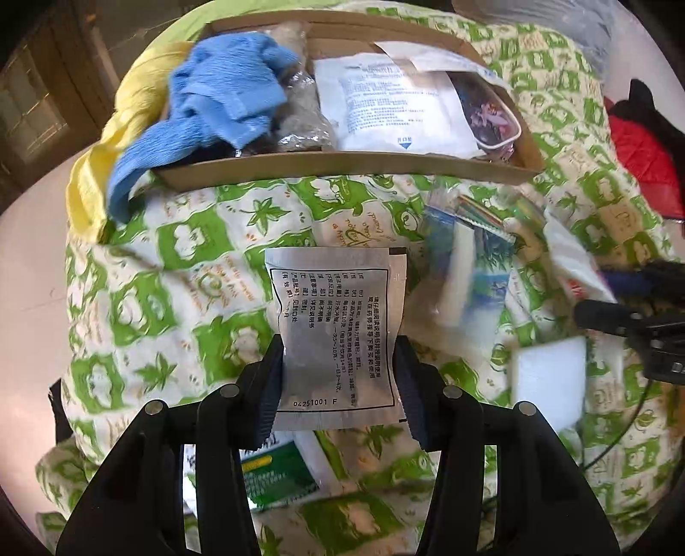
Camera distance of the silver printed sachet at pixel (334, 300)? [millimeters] 117mm
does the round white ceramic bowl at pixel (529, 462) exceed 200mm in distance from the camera not in view
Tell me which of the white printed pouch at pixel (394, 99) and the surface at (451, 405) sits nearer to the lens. the surface at (451, 405)
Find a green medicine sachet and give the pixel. (278, 471)
